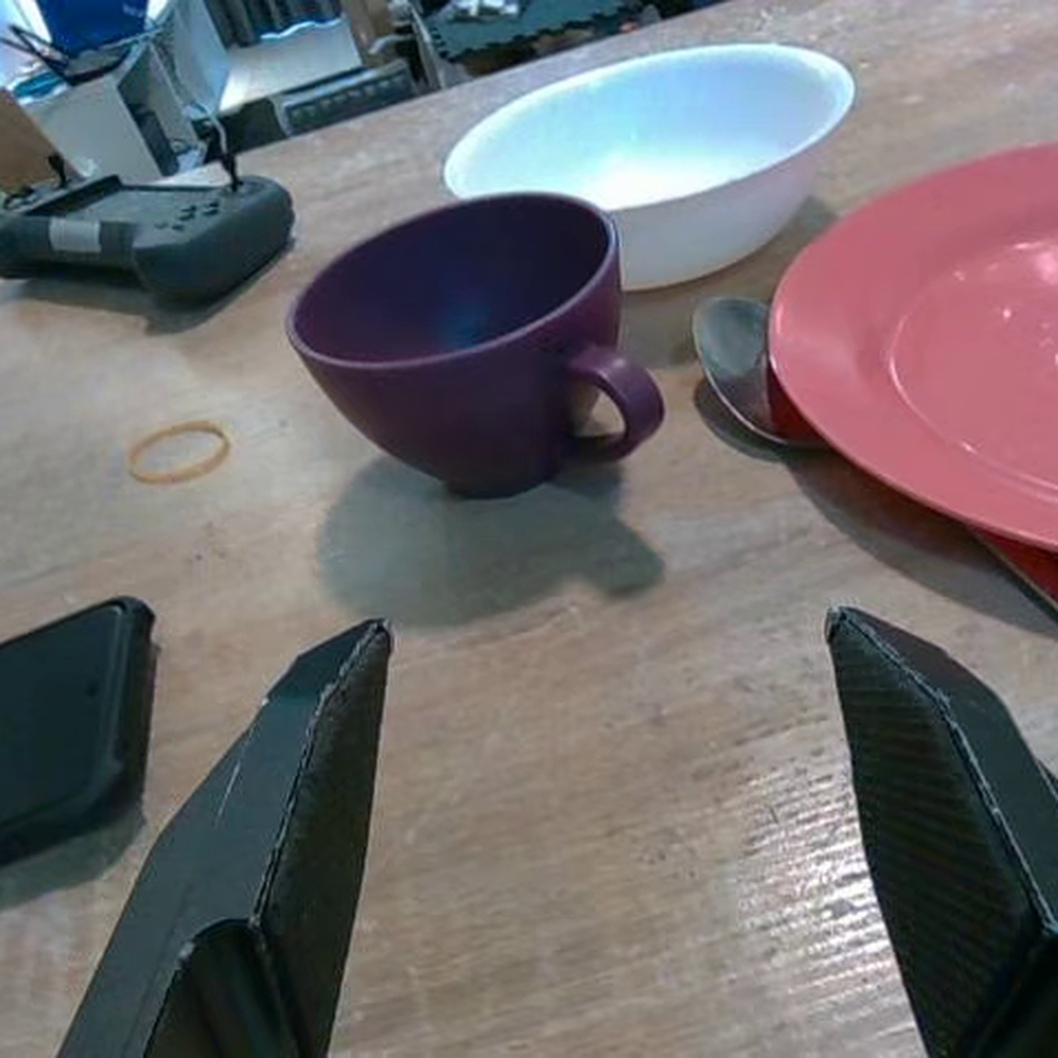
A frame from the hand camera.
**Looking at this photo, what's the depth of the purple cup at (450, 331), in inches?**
12.1 in.

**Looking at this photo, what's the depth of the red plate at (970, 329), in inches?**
10.5 in.

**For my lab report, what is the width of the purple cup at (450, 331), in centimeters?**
8.2 cm.

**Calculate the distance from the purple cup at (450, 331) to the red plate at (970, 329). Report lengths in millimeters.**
164 mm.

